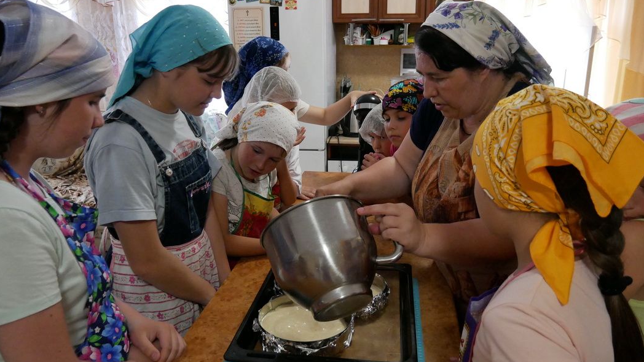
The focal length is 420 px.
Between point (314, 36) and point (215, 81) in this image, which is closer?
point (215, 81)

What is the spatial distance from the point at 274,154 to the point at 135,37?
52 centimetres

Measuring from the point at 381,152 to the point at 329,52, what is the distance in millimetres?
1814

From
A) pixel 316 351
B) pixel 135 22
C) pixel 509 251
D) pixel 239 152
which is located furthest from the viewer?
pixel 135 22

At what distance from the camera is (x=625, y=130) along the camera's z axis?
596mm

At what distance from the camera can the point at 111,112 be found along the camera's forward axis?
1.03 m

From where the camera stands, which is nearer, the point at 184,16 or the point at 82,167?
the point at 184,16

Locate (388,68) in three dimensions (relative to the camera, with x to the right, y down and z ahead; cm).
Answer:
(63, -107, 402)

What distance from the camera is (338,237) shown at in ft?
2.40

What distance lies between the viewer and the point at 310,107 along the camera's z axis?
2.64m

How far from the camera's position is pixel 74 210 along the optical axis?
86cm

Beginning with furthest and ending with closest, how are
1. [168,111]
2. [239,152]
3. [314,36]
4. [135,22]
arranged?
[135,22] > [314,36] > [239,152] > [168,111]

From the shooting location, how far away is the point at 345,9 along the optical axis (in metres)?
3.55

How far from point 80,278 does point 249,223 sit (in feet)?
2.33

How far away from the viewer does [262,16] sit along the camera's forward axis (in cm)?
336

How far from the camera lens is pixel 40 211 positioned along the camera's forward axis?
0.69 meters

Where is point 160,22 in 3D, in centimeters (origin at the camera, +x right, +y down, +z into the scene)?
(-40, -40, 105)

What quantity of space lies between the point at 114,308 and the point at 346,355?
1.62 feet

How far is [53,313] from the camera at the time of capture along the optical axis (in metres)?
0.68

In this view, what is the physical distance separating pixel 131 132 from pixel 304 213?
54 cm

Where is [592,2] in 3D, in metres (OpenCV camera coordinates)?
(2.03, -1.34, 3.15)

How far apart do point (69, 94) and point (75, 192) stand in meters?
2.85

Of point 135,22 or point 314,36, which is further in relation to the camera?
point 135,22
